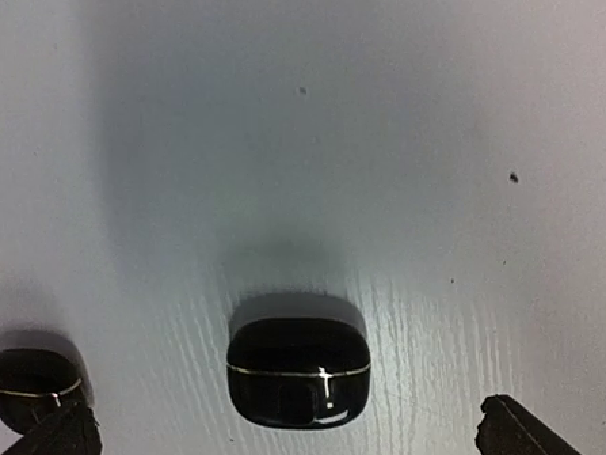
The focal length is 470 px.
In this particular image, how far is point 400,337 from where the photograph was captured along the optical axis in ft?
0.590

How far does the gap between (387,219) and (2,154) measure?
0.166 m

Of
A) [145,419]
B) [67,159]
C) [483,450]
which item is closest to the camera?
[483,450]

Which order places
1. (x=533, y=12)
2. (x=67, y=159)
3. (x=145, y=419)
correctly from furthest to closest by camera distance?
(x=145, y=419) → (x=67, y=159) → (x=533, y=12)

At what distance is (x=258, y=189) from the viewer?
171 millimetres

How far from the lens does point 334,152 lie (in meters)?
0.167

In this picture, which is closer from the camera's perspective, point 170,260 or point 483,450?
point 483,450

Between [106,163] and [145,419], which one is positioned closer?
[106,163]

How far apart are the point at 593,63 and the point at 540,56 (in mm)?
25

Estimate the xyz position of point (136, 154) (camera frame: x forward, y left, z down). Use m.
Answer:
(0.171, 0.065, -0.028)

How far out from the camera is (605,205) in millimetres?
164

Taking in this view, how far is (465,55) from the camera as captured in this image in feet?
0.513

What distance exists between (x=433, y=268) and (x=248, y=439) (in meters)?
0.110

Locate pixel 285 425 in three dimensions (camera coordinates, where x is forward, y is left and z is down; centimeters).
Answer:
(16.7, 0.6, 7.5)

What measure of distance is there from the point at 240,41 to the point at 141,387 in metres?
0.152

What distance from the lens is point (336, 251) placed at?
0.572 feet

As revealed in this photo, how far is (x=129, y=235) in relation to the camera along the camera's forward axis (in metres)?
0.178

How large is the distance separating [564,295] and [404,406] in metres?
0.082

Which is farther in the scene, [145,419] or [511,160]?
[145,419]

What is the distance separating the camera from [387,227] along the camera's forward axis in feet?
0.562

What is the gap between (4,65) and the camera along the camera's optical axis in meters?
0.166

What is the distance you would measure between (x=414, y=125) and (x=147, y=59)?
0.340 ft

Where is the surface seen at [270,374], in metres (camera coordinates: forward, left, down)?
(0.162, 0.011, 0.053)
